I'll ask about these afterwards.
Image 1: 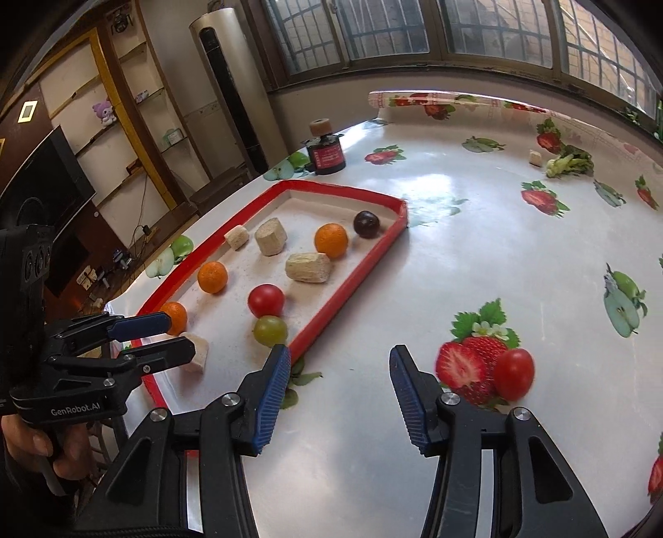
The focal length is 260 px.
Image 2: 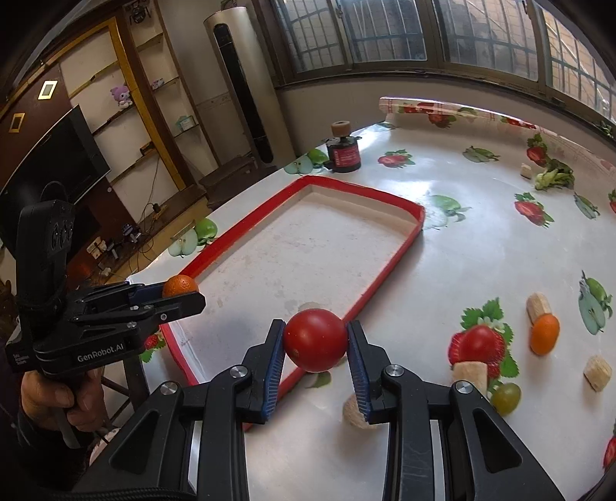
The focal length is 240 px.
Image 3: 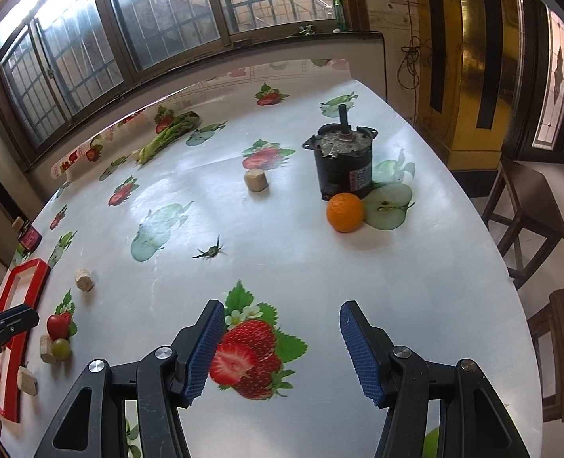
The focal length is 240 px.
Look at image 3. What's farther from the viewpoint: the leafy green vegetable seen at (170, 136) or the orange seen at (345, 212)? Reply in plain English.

It would be the leafy green vegetable.

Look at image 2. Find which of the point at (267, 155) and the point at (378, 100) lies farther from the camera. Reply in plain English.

The point at (267, 155) lies farther out.

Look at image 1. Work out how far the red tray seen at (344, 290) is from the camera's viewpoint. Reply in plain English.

Maybe 196mm.

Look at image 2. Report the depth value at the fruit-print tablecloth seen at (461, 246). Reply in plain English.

Roughly 234mm from the viewpoint.

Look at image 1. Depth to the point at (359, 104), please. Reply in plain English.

1312mm, roughly.

